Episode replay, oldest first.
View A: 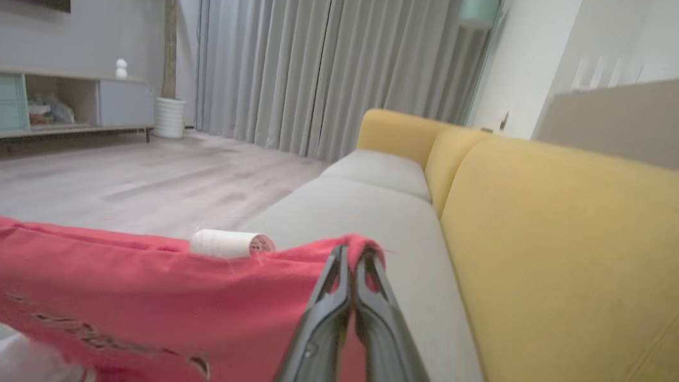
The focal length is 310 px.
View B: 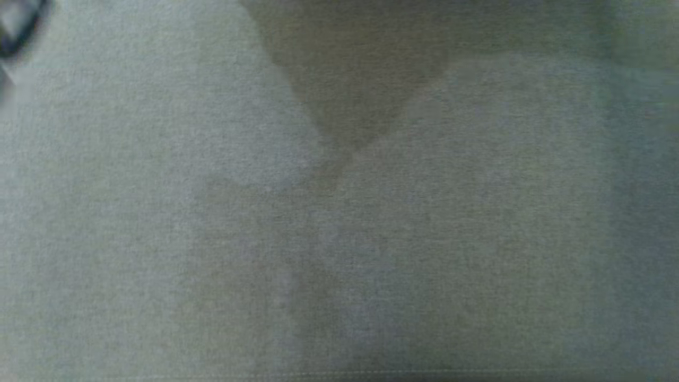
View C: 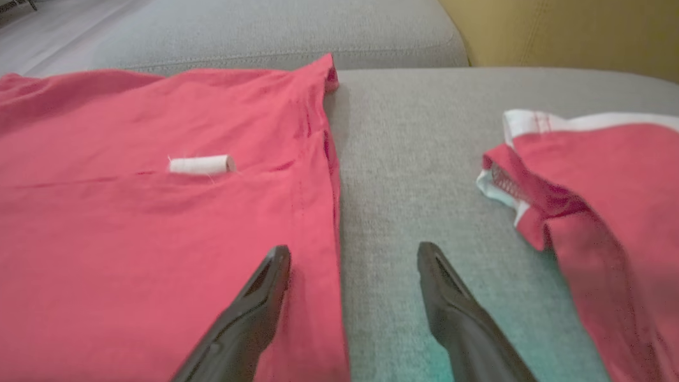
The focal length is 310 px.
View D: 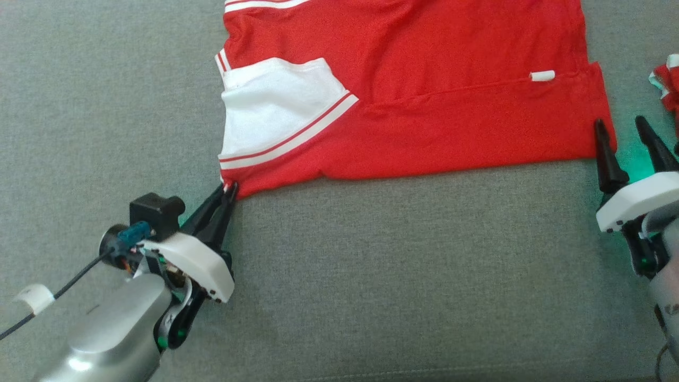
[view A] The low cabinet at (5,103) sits 1.72 m from the camera.
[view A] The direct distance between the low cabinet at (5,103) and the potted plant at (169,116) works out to 1.39 m.
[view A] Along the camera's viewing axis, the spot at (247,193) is 2.02 m out.
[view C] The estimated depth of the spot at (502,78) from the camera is 0.26 m.
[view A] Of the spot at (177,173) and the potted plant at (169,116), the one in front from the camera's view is the spot at (177,173).
